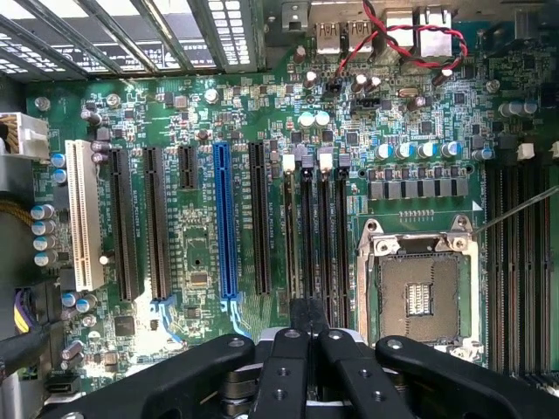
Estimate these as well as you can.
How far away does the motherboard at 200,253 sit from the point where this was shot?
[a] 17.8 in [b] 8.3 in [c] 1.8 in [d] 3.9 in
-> [b] 8.3 in
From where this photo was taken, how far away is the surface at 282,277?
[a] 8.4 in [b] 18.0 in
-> [a] 8.4 in
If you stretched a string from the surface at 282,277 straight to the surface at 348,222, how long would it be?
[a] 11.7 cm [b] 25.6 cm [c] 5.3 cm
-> [c] 5.3 cm
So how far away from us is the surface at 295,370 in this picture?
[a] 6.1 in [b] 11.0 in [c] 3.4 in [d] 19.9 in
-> [c] 3.4 in
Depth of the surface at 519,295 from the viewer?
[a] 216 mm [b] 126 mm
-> [a] 216 mm
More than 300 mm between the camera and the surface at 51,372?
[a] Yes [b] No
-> [b] No
